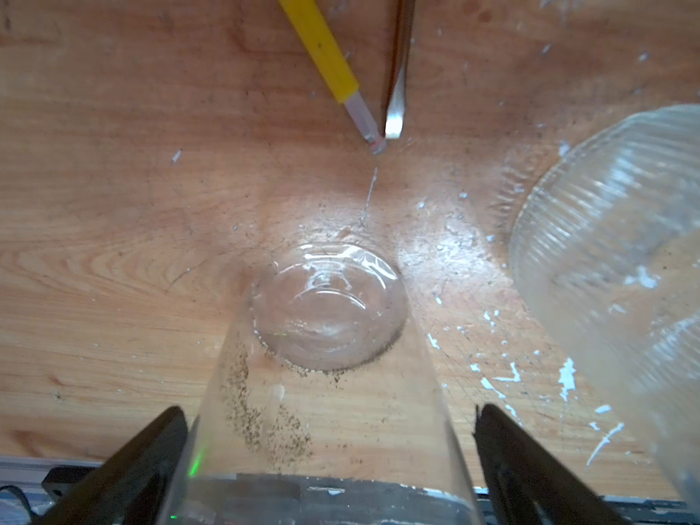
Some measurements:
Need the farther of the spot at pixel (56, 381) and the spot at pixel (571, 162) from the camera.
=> Farther: the spot at pixel (56, 381)
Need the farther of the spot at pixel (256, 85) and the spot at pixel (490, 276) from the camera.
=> Farther: the spot at pixel (490, 276)
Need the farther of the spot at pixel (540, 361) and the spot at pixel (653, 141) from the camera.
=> Farther: the spot at pixel (540, 361)
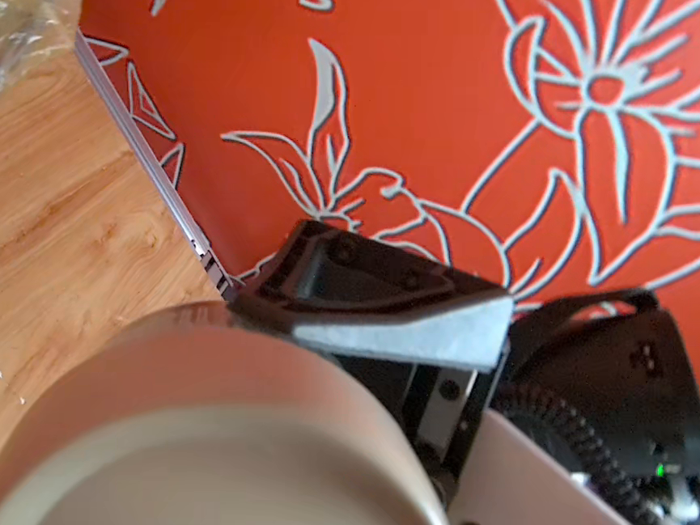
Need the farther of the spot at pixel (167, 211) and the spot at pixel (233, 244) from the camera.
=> Farther: the spot at pixel (233, 244)
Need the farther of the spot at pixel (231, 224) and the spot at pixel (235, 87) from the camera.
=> Farther: the spot at pixel (231, 224)
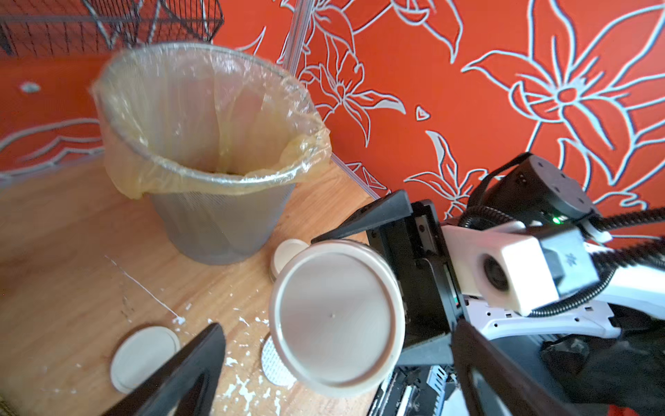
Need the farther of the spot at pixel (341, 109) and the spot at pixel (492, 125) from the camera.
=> Farther: the spot at pixel (341, 109)
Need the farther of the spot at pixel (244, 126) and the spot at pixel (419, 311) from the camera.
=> Farther: the spot at pixel (244, 126)
